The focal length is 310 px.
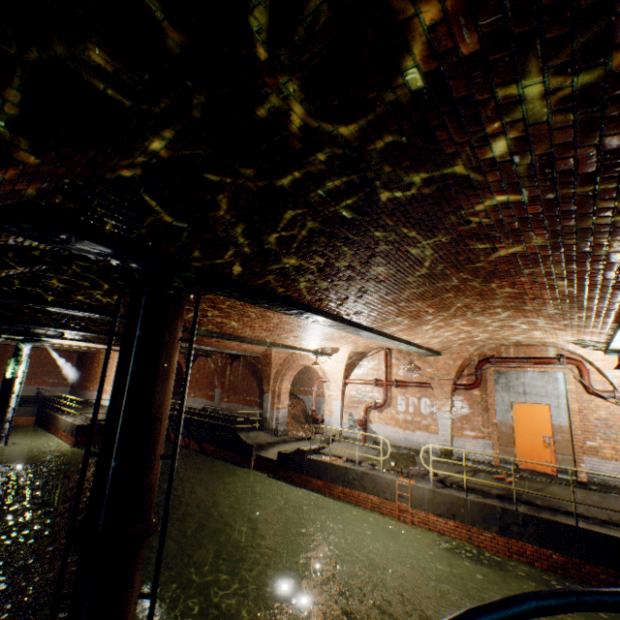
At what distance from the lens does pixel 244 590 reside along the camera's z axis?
12.0m

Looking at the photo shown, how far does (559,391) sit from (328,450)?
892 cm

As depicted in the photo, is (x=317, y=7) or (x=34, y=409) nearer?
(x=317, y=7)

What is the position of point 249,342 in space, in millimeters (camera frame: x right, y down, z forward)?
(-2174, 1165, 11133)

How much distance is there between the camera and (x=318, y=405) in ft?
73.1

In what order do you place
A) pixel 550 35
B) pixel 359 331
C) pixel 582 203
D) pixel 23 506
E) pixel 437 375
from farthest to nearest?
1. pixel 23 506
2. pixel 437 375
3. pixel 359 331
4. pixel 582 203
5. pixel 550 35

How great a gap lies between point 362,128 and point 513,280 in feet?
12.5

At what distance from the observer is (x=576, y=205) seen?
8.43ft

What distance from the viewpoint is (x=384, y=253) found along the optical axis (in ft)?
13.7

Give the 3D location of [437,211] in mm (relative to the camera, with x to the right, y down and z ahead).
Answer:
(1277, -986, 3107)

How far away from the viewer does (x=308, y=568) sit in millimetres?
11945

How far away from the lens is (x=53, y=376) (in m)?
26.1

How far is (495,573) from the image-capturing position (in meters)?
8.40

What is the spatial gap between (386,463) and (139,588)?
8.82 meters

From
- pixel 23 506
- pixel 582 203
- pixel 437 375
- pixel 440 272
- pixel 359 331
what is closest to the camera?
pixel 582 203

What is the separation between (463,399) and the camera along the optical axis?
11812 millimetres

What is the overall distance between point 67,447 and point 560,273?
22403mm

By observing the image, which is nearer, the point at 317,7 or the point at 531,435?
the point at 317,7

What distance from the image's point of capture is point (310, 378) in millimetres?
22938

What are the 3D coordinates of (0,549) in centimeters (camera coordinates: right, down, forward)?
(-1382, 1071, 1384)

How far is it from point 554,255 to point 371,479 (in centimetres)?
1005

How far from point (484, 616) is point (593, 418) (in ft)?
37.3

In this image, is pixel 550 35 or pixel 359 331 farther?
pixel 359 331
